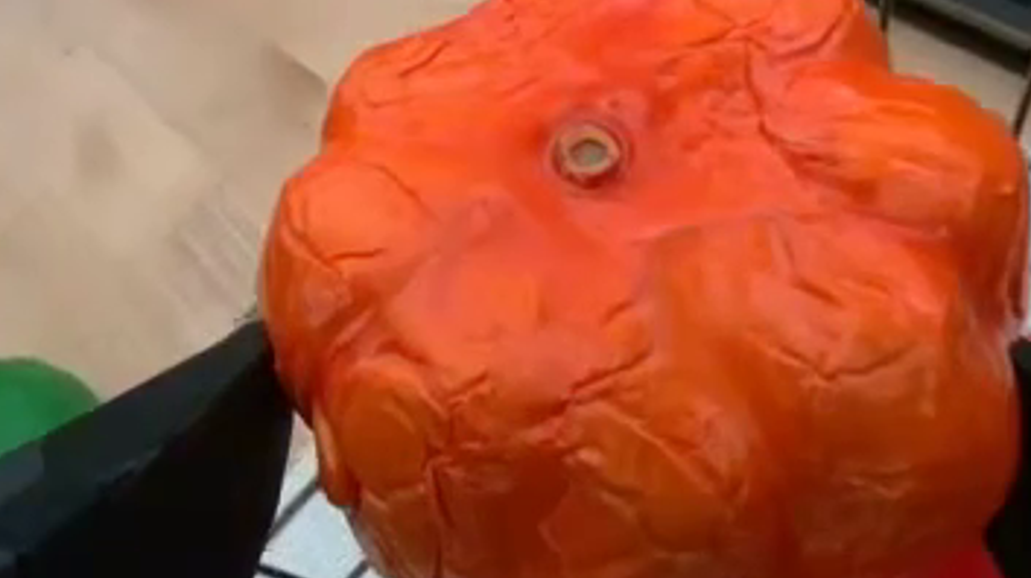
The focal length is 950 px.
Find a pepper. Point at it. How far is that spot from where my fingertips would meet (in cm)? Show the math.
Where the fingertips would meet: pixel (609, 356), depth ≈ 10.9 cm
Pepper: pixel (658, 296), depth ≈ 8.0 cm
Ahead = object depth - fingertip depth = 8.0 - 10.9 = -2.9 cm
Right of the fingertips ≈ 0.1 cm
Down from the fingertips ≈ -1.0 cm
Straight-line distance = sqrt(ahead^2 + right^2 + down^2) = sqrt((-2.9)^2 + 0.1^2 + (-1.0)^2) = 3.1 cm
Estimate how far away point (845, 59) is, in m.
0.093
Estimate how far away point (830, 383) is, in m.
0.075
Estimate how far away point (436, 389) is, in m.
0.079
